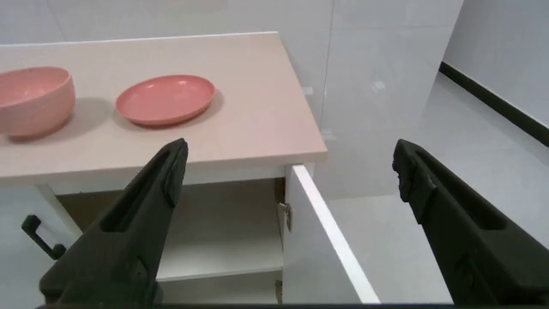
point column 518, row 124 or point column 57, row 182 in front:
Point column 57, row 182.
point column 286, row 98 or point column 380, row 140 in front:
Point column 286, row 98.
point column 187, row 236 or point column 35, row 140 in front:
Point column 35, row 140.
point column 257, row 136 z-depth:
41.2 centimeters.
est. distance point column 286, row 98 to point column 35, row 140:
40.4 centimeters.
